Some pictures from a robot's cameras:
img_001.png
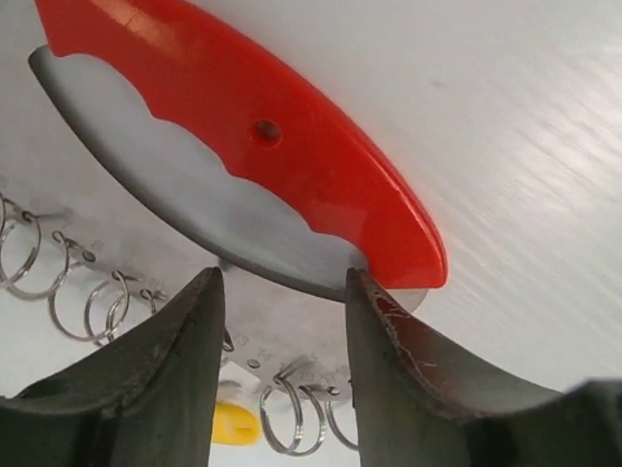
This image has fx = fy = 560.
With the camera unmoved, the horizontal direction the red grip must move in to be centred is right.
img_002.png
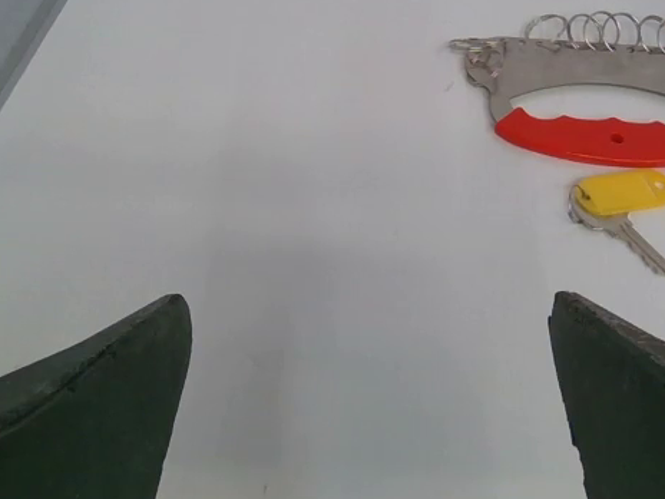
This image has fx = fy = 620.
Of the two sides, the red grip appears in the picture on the right.
